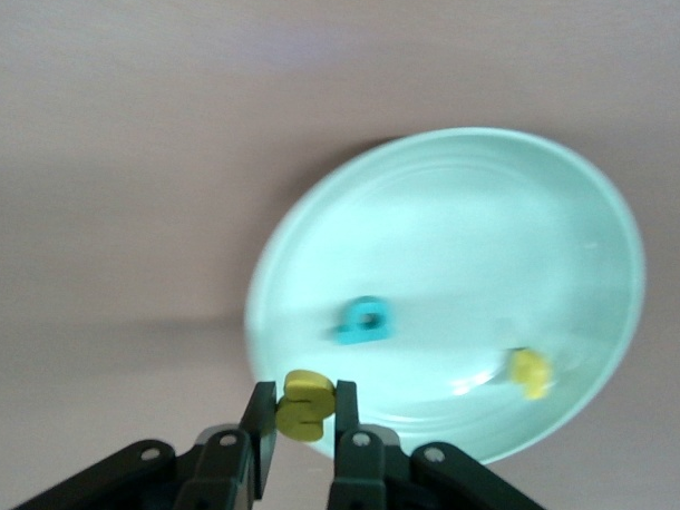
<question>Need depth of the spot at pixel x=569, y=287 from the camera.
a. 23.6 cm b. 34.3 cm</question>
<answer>a.</answer>
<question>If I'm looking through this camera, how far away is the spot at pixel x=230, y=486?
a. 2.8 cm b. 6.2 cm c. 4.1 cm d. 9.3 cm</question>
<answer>d.</answer>
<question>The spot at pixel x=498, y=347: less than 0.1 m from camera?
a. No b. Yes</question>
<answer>a.</answer>
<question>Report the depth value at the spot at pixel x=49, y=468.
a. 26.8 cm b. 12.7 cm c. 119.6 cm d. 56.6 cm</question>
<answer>a.</answer>
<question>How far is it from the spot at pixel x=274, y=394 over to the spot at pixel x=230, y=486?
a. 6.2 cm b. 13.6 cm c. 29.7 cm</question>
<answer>a.</answer>
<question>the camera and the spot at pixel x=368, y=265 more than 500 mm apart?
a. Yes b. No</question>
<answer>b.</answer>
